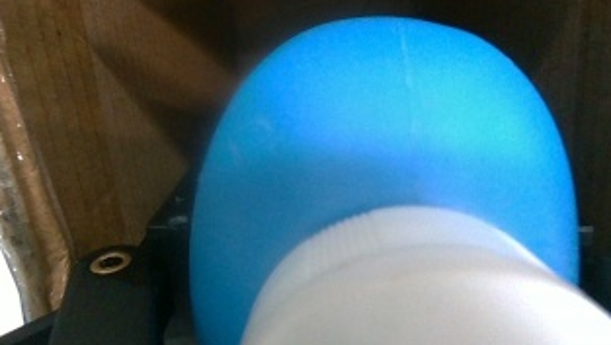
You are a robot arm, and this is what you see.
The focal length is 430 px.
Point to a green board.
No green board in view
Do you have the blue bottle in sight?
Yes
